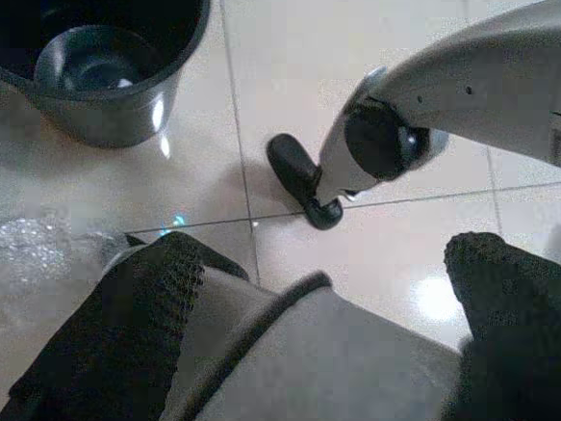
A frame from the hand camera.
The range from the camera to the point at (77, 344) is 6.4 cm.
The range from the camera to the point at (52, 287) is 49.6 cm.
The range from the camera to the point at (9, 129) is 53.3 cm.
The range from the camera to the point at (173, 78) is 43.7 cm.
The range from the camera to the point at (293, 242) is 64.8 cm.
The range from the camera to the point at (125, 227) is 57.0 cm.
